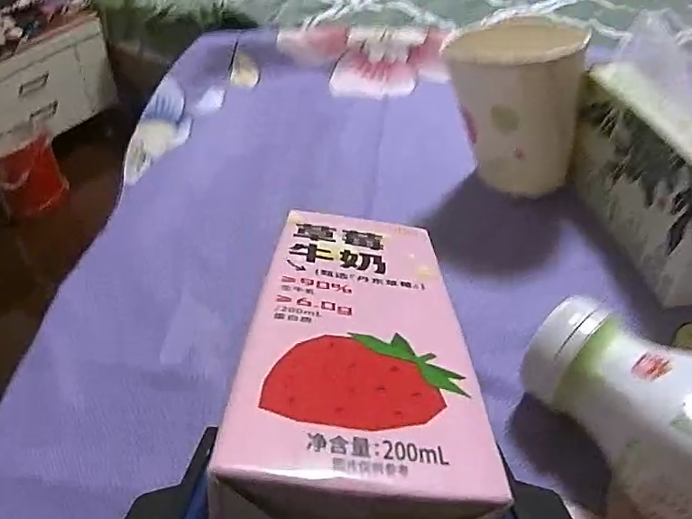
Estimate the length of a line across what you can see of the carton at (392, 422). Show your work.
Physical size: about 4.7 cm
Opposite edges: (229, 404), (492, 434)
Size in pixels = sqrt((492 - 229)^2 + (434 - 404)^2) = 265 px
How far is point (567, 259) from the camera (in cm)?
25.6
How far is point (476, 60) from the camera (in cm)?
23.8
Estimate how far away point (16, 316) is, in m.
1.315
